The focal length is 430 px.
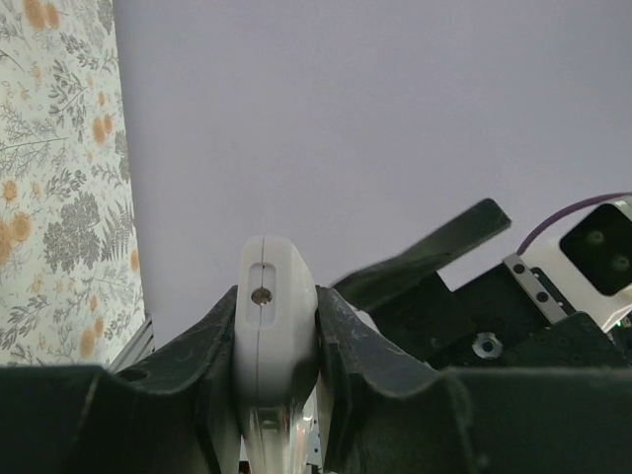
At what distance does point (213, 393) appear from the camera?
0.071 metres

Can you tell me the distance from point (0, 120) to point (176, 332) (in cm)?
53.9

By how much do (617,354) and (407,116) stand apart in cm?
61.2

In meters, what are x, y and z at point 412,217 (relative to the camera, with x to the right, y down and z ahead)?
(0.179, -0.036, 0.809)

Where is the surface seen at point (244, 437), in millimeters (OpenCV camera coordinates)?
(-20, 55, 114)

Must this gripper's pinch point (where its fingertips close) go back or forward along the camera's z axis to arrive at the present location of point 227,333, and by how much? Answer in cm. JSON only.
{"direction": "back", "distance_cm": 5.0}

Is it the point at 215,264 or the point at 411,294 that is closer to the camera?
the point at 411,294

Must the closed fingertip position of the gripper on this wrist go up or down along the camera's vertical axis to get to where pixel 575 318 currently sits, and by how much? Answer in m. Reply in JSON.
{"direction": "down", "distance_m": 0.024}

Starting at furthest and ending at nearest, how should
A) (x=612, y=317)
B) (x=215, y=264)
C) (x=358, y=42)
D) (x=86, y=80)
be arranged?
(x=215, y=264)
(x=358, y=42)
(x=86, y=80)
(x=612, y=317)

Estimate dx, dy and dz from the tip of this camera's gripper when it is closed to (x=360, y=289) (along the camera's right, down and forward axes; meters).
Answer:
(0.033, 0.006, 0.065)

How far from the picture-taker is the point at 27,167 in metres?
0.428

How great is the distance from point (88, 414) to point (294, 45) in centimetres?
78.2

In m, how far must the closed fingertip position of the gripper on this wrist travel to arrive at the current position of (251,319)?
0.046

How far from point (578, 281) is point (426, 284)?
87mm

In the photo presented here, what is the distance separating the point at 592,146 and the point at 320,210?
50.4cm

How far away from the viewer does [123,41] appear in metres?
0.710

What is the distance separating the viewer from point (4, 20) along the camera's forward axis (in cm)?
39.8

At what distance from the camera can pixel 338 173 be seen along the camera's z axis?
786 mm

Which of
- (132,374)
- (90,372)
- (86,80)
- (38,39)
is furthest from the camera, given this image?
(86,80)

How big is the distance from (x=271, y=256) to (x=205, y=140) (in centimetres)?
69.4

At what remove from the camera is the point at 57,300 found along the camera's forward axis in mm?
480

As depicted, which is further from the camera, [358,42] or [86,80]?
[358,42]

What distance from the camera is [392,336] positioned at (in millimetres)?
260

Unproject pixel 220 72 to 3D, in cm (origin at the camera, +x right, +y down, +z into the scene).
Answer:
(-16.8, -28.8, 73.6)

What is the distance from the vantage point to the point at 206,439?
0.066 meters

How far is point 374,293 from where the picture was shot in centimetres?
22.8

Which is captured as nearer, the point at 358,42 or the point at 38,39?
the point at 38,39
